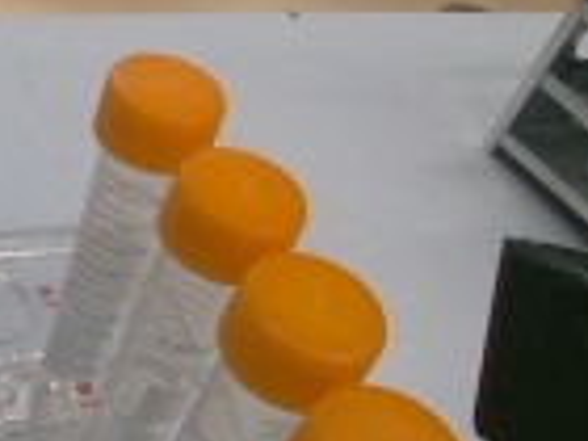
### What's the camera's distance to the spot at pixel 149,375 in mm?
157 millimeters

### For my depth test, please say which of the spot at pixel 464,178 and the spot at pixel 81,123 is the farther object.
the spot at pixel 464,178

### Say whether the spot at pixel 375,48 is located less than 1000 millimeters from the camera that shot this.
yes

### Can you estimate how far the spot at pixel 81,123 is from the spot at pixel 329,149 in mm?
103 millimeters

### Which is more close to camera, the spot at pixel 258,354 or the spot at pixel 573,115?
the spot at pixel 258,354

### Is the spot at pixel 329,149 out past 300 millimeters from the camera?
yes

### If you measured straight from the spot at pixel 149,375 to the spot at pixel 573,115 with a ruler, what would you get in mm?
302 millimeters

